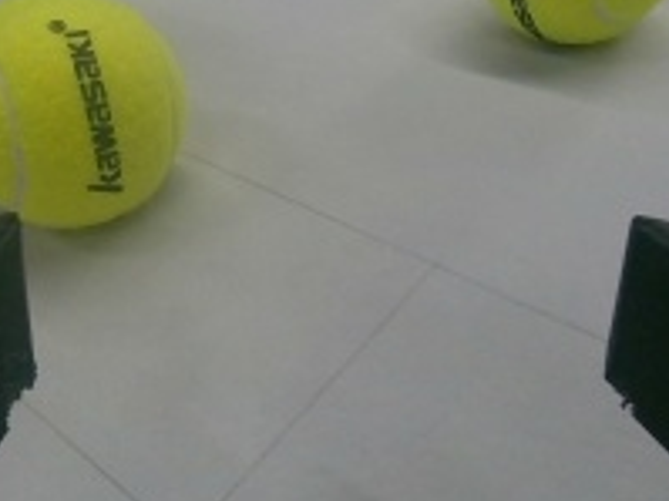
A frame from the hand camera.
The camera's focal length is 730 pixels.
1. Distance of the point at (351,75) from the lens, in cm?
It's roughly 26.4cm from the lens.
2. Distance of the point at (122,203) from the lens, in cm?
It's roughly 19.2cm from the lens.
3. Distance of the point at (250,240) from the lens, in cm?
It's roughly 20.5cm from the lens.
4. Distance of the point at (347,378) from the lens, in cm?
It's roughly 17.0cm from the lens.
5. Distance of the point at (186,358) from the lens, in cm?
It's roughly 17.6cm from the lens.
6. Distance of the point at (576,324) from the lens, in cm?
It's roughly 17.9cm from the lens.
